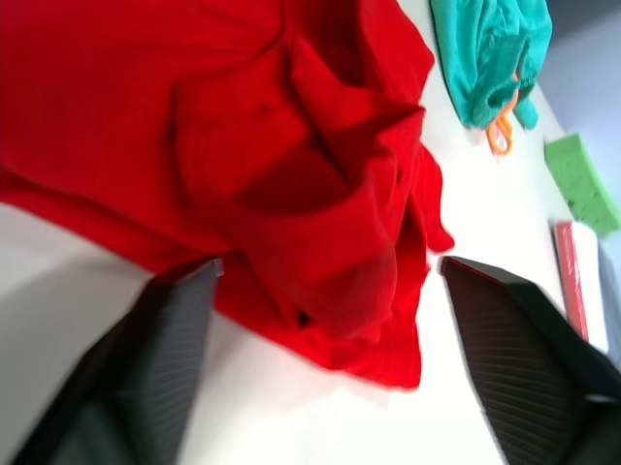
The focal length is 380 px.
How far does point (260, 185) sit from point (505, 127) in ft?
1.234

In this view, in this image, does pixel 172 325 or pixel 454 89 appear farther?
pixel 454 89

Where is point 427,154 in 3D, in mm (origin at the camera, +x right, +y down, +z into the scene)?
(79, -52, 256)

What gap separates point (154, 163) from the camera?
11.5cm

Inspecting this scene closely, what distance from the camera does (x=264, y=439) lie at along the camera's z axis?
4.82 inches

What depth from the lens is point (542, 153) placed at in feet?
2.025

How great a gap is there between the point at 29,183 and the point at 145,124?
0.118ft

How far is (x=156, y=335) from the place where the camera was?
64 mm

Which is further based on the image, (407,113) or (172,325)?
(407,113)

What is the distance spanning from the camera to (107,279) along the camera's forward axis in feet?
0.342

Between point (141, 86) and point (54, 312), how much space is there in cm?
7.2

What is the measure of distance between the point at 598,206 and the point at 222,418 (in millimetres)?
750

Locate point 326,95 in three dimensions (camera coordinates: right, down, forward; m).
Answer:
(0.006, -0.050, 0.139)

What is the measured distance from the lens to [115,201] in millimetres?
105

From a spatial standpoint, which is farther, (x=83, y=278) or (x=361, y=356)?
(x=361, y=356)

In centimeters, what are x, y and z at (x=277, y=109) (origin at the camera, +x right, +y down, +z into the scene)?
(-1.3, -4.6, 14.4)

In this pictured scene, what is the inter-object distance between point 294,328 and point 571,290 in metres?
0.456

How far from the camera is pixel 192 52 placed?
140 millimetres

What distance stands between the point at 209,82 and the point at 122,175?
1.95 inches

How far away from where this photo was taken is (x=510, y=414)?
7.1 cm

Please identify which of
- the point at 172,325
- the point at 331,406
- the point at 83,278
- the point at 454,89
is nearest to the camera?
the point at 172,325

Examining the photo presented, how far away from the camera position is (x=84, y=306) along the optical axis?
10.0 centimetres

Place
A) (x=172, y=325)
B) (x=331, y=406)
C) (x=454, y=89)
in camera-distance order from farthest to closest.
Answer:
(x=454, y=89), (x=331, y=406), (x=172, y=325)
